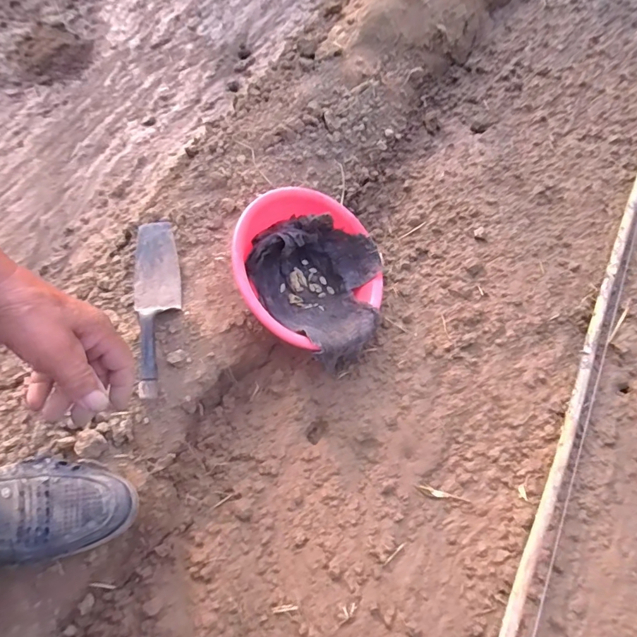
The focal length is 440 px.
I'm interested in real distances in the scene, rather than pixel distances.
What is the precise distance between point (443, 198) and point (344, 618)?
0.708 meters

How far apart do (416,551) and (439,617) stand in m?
0.078

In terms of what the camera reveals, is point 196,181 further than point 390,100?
No

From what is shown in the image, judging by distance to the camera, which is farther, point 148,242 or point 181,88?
point 181,88

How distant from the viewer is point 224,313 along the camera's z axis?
653mm

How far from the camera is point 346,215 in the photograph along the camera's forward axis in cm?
70.9

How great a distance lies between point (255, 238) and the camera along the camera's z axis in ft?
2.199

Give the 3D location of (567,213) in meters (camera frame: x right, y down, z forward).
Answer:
(0.477, -0.200, 0.834)

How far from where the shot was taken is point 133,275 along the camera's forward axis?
2.152 ft

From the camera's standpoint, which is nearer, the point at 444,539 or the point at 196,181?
the point at 444,539

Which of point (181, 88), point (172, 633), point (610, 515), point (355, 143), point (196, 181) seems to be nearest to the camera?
point (172, 633)

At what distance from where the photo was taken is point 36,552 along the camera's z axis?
1.565ft

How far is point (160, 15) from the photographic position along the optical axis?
40.78 inches

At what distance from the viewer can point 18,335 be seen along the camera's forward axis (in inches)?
13.37

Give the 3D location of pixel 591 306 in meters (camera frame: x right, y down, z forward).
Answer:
(0.467, -0.020, 0.745)

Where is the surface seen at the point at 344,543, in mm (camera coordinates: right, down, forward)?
(35, 307, 594)

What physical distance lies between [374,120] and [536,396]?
0.592 metres

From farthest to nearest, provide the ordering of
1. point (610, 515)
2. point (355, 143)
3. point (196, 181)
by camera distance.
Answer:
point (355, 143)
point (196, 181)
point (610, 515)

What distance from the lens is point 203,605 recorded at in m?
0.563

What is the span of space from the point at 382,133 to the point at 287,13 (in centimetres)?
48.0

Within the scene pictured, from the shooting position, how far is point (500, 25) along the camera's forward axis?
1.067 meters

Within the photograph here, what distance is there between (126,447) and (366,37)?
90.4 cm

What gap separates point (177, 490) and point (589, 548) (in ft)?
1.870
